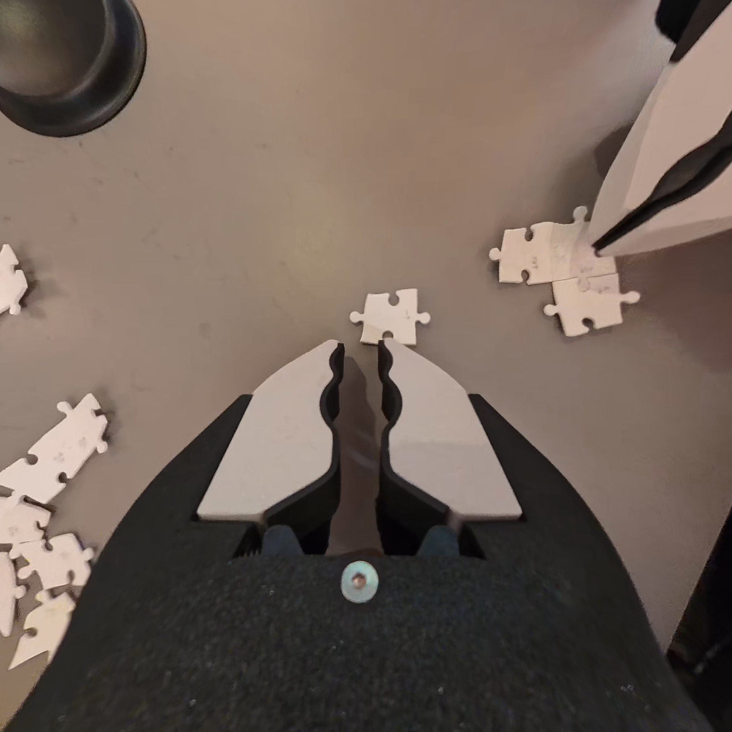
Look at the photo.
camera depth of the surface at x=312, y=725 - 36 millimetres
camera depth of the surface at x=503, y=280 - 154 millimetres
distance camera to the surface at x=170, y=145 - 165 millimetres
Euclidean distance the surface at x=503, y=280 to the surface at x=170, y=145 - 188 millimetres
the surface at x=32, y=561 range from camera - 159 millimetres
